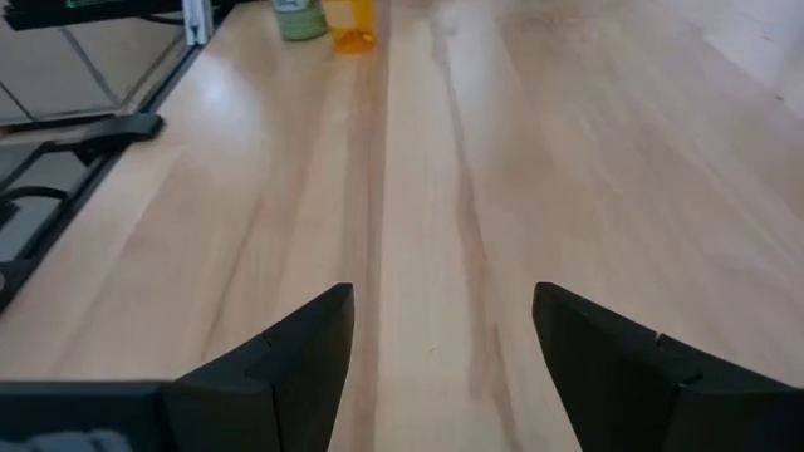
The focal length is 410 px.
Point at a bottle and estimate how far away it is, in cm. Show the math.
Location: (344, 32)
Edge pixels: (329, 26), (373, 26)
Size in the image = 373 - 329 = 44 px
True size ~ 3.6 cm
Distance from the camera = focal length * true size / size in the image = 410 * 3.6 / 44 = 33.5 cm
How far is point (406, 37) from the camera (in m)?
0.354
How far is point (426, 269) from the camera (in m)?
0.183
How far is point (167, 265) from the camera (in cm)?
20.1
